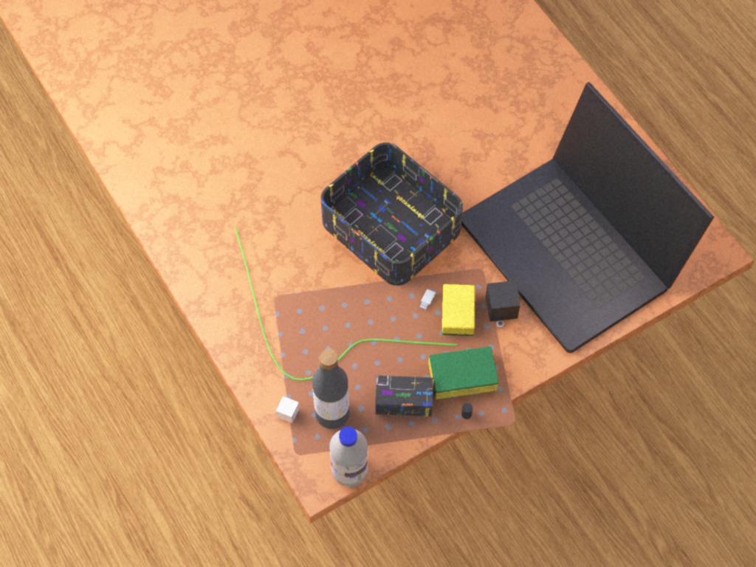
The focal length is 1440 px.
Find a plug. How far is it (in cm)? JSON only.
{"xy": [427, 299], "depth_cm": 261.7}
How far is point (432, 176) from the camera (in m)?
2.652
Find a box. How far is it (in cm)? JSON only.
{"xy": [404, 396], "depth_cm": 248.7}
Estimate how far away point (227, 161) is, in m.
2.770
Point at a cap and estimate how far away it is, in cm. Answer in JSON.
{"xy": [466, 410], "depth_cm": 249.0}
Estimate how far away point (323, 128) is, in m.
2.806
